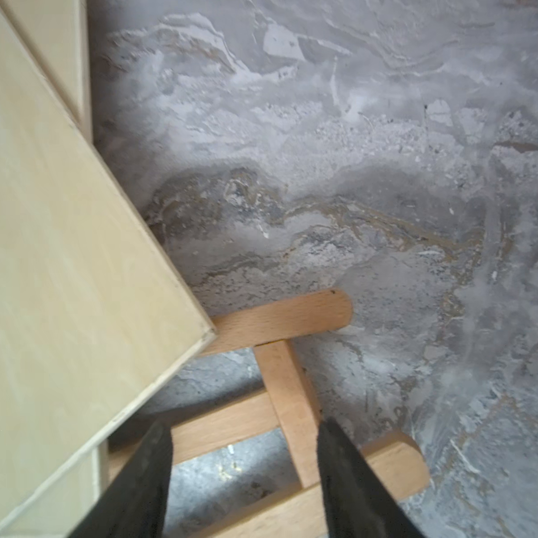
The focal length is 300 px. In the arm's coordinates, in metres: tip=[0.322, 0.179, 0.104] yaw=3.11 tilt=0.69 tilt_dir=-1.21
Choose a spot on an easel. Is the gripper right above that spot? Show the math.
Easel: pixel (292, 395)
Going straight down, the gripper lands at: (283, 396)
Error right in the picture ≈ 0.004 m
Error up in the picture ≈ 0.000 m
Picture right, in the arm's axes = (cos(yaw), sin(yaw)) = (cos(3.11), sin(3.11)) = (-1.000, 0.032)
Picture up, in the arm's axes = (-sin(yaw), cos(yaw)) = (-0.032, -1.000)
Move = error right · picture right + error up · picture up = 0.004 · (-1.000, 0.032) + 0.000 · (-0.032, -1.000) = (-0.004, 0.000) m
Target = tip + move = (0.322, 0.179) + (-0.004, 0.000) = (0.318, 0.179) m
Distance to move = √((-0.004)² + 0.000²) = 0.004 m
Lined up (within 0.02 m)? 0.004 < 0.02, so yes
